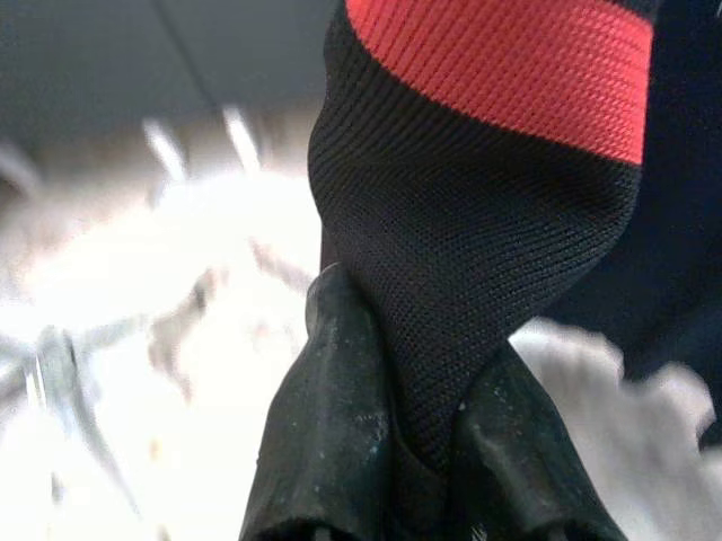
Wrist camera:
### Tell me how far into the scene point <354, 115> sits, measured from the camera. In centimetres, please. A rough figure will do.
7 centimeters

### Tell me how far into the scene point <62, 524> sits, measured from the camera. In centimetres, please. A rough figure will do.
74 centimeters

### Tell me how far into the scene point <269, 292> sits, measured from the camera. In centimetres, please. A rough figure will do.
88 centimeters

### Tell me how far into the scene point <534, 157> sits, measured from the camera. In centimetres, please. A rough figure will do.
6 centimeters

